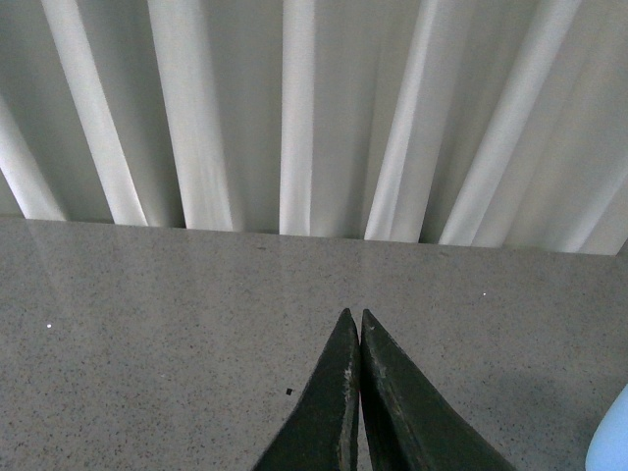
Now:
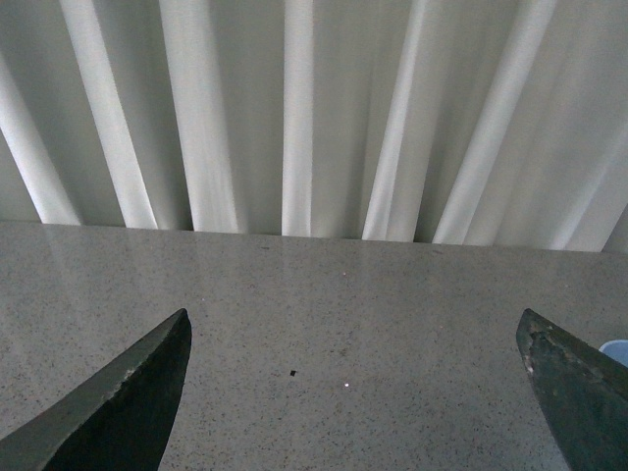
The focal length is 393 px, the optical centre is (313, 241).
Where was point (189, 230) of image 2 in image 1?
[181, 227]
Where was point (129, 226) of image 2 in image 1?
[117, 222]
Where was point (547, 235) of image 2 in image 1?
[560, 236]
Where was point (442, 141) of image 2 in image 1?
[452, 137]
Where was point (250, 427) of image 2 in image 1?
[242, 454]
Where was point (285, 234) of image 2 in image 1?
[282, 232]
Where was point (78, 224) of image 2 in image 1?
[62, 219]
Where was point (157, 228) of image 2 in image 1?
[147, 224]
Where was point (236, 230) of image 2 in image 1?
[231, 227]
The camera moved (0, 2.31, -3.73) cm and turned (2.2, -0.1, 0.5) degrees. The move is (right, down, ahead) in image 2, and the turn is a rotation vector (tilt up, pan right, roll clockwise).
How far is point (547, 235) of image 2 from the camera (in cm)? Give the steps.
In image 1: (560, 236)
Lens distortion: small
Corrected for the turn = (560, 236) rotated by (-2.2, 0.1, -0.5) degrees = (561, 249)
Parallax in x = 561 - 547 = 14 px
Pixels from centre = 561 - 313 = 248 px
Depth = (focal length * move right - pixels from centre * move ahead) / parallax = (393 * 0 - 248 * (-3.73)) / 14 = (0 - (-925.04)) / 14 = 925.04 / 14 = 66.1 cm
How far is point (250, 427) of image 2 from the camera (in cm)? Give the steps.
In image 1: (242, 454)
Lens distortion: small
Corrected for the turn = (242, 454) rotated by (-2.2, 0.1, -0.5) degrees = (243, 475)
Parallax in y = 475 - 427 = 48 px
Pixels from centre = 475 - 241 = 234 px
Depth = (focal length * move down - pixels from centre * move ahead) / parallax = (393 * 2.31 - 234 * (-3.73)) / 48 = (907.83 - (-872.82)) / 48 = 1780.65 / 48 = 37.1 cm
